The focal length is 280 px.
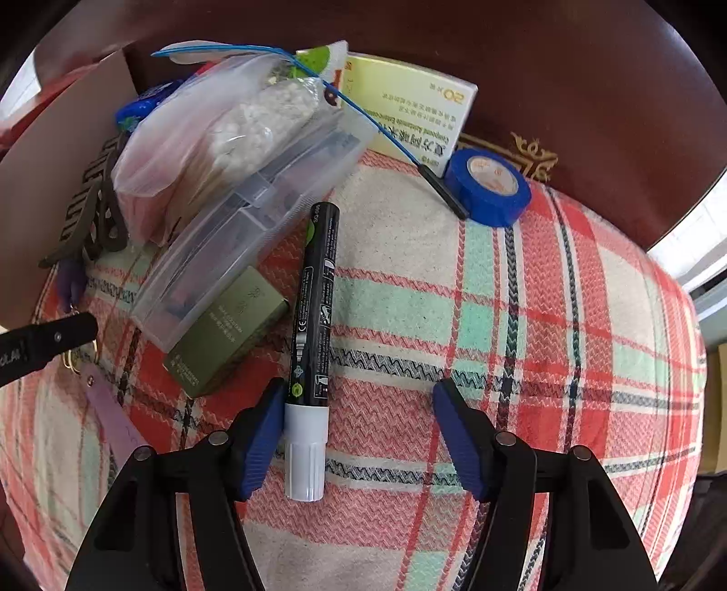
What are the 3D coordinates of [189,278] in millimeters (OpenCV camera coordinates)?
(-73, -13, 102)

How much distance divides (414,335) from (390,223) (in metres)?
0.067

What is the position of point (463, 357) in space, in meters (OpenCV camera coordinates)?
(0.051, 0.024, 0.136)

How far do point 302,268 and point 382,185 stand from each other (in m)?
0.082

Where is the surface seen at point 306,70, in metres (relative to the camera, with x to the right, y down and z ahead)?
(-0.033, -0.143, 0.121)

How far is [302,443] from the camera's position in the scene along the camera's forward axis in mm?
104

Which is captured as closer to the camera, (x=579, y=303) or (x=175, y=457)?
(x=175, y=457)

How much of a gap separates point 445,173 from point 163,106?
0.562 feet

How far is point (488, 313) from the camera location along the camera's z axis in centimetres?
14.4

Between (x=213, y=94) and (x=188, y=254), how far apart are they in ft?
0.248

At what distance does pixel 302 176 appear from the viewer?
4.75 inches

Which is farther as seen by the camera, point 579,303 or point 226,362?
point 579,303

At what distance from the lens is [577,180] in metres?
0.179

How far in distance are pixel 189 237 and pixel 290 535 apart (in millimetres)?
149

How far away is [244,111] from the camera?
0.092 m

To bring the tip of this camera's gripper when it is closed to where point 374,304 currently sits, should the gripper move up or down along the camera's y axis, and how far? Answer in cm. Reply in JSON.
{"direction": "up", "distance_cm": 3.9}

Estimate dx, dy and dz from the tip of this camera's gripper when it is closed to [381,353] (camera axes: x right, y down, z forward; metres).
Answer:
(0.008, -0.015, 0.005)

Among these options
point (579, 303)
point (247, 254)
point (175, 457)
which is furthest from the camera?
point (579, 303)

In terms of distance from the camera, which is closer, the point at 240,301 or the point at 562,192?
the point at 240,301

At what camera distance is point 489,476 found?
0.063 metres

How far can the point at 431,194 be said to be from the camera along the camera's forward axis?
16.9cm

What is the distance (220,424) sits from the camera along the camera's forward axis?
0.121 m

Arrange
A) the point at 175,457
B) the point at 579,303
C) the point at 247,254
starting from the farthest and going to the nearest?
the point at 579,303 > the point at 247,254 > the point at 175,457

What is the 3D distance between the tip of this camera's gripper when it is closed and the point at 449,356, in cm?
4.5

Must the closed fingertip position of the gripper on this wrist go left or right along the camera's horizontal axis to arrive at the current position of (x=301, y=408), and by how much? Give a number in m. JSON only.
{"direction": "left", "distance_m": 0.026}

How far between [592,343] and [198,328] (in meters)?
0.232

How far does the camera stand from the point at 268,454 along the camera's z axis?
8.5 centimetres
